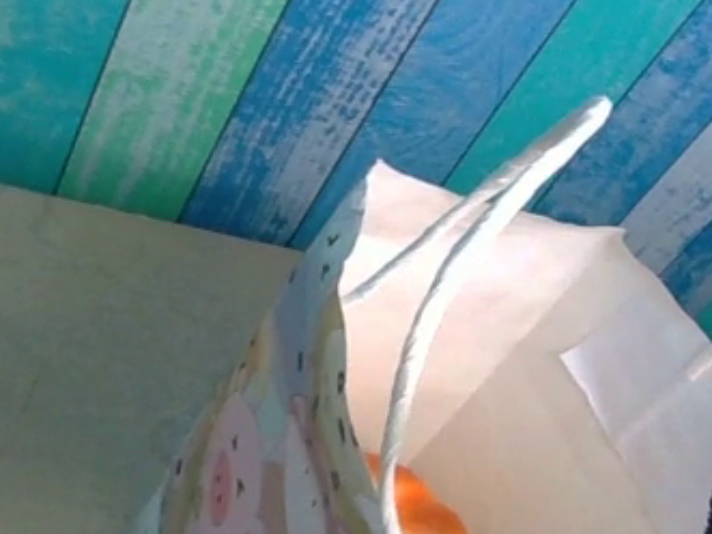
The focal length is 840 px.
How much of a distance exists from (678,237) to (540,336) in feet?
1.71

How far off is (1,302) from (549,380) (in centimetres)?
32.4

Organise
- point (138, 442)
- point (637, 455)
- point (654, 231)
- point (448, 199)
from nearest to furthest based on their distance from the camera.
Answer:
point (448, 199) → point (637, 455) → point (138, 442) → point (654, 231)

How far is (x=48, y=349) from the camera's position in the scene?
48.3 centimetres

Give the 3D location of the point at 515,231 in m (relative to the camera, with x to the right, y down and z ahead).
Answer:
(0.055, -0.013, 0.297)

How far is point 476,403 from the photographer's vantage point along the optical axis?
0.38 metres

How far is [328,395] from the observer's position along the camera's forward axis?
0.21m

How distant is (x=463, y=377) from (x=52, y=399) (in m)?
0.24

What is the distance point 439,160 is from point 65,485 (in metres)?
0.38

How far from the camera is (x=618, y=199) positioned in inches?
29.47

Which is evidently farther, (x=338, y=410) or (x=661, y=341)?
(x=661, y=341)

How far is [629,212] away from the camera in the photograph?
2.507ft

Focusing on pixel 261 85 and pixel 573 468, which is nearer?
pixel 573 468

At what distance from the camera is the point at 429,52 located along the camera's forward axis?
0.59 metres

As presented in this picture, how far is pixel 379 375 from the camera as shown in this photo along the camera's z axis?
1.110 feet

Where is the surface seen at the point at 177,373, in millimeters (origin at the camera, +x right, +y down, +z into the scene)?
(-111, 66, 521)

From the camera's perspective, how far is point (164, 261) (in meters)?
0.58

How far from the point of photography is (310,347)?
0.23 metres

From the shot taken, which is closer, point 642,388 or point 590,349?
point 642,388

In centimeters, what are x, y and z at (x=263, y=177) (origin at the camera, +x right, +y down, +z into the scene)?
(-7.1, -6.8, 63.4)

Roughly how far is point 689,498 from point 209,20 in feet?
1.30

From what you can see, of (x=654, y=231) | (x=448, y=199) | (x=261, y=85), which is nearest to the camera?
(x=448, y=199)

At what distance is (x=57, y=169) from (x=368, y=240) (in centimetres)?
36.8
